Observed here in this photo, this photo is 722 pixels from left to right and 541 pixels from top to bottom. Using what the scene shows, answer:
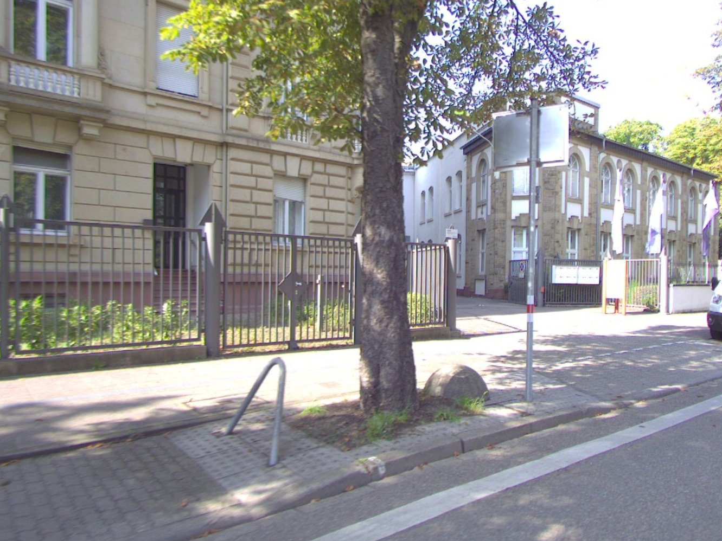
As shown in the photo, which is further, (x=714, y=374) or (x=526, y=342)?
(x=526, y=342)

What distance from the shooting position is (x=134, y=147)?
13537 mm

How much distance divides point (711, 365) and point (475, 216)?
64.4 ft

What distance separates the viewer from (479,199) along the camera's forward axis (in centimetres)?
2800

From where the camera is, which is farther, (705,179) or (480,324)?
(705,179)

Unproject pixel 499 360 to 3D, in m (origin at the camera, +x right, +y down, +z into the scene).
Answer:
(2.32, 1.44, 8.90)

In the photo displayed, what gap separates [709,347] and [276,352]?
9067 mm

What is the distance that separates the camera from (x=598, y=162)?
86.8 feet

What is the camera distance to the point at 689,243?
33352mm

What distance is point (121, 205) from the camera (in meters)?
13.4

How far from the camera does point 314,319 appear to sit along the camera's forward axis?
9.80 m

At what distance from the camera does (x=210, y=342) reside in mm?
8521

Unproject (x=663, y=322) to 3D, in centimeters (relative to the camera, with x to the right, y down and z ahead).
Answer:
(877, 147, 1523)

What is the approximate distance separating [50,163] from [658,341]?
14.4 meters

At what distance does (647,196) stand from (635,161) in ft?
6.99

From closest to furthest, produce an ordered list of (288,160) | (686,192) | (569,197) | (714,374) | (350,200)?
(714,374) < (288,160) < (350,200) < (569,197) < (686,192)

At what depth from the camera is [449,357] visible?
9064mm

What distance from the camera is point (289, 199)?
1673 centimetres

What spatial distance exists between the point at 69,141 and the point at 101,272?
2.97m

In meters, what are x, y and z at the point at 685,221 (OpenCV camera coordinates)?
(20.26, -2.93, 32.77)

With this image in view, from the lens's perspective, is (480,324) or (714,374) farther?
(480,324)

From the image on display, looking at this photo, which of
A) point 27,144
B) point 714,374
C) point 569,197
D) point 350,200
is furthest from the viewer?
point 569,197

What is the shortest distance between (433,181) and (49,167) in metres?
26.5
